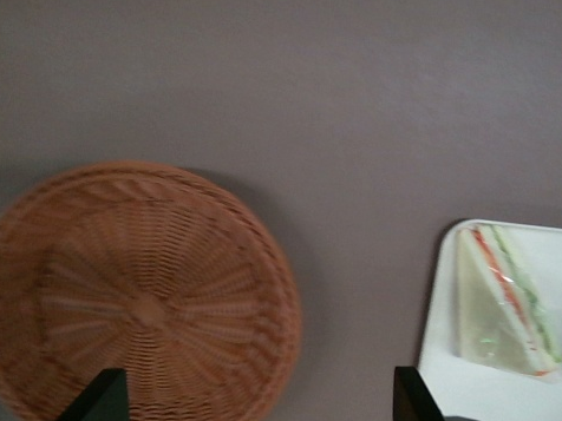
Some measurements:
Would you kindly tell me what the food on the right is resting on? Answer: A white tray
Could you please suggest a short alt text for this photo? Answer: Wicker basket and wrapped sandwich
For the log: distance between point column 371, row 92 and the basket at column 132, row 310, in centimeters? Answer: Looks like 32 centimetres.
Depth estimate for the sandwich at column 510, row 310, please. Measure in centimeters. Answer: About 47 centimetres from the camera.
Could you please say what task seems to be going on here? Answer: The gripper may be about to move the sandwich between the tray and the basket.
What distance is the basket at column 132, row 310 from the camera at, in centimeters? Answer: 47 centimetres.
